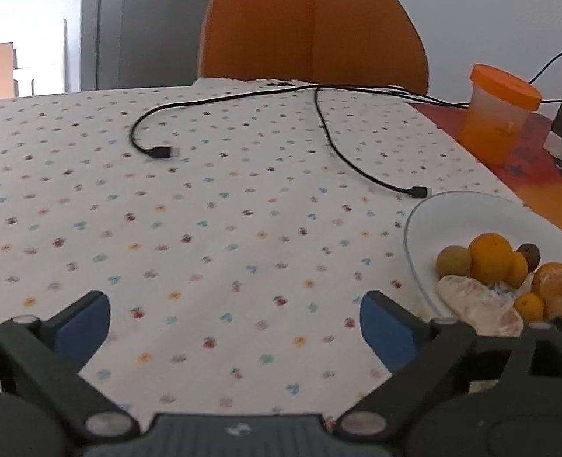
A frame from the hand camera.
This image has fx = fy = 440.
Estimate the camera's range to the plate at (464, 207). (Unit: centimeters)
34.1 cm
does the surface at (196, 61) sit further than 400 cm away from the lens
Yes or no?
no
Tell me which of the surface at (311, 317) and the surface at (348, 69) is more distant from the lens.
the surface at (348, 69)
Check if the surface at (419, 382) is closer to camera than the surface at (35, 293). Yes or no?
yes
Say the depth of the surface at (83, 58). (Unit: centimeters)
143.9 cm
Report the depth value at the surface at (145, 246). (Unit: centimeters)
27.8 cm
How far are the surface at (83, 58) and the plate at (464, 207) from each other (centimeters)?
155.1 cm
